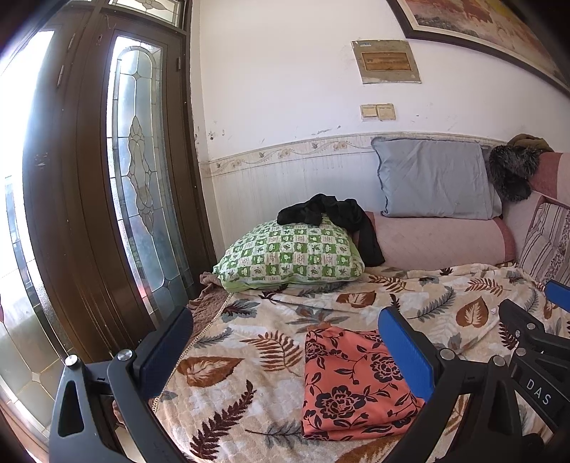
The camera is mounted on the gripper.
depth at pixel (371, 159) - 0.94 metres
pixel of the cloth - (348, 384)
